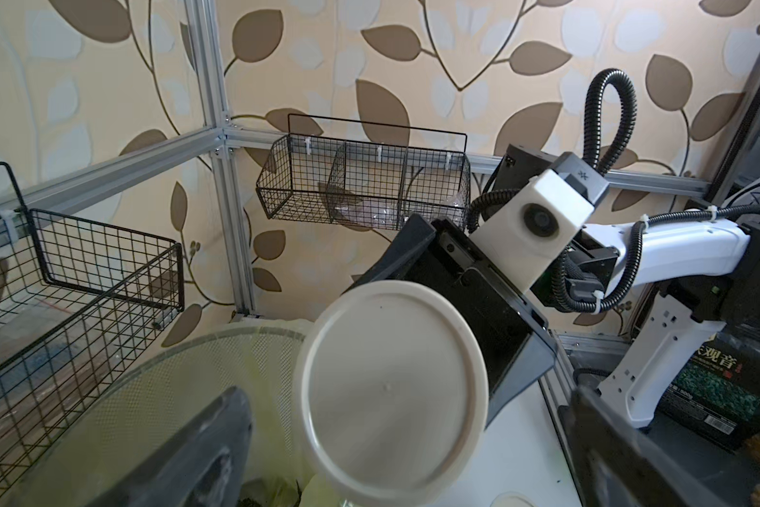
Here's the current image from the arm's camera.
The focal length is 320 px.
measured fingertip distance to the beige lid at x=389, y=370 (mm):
40
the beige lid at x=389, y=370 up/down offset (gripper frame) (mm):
down: 24
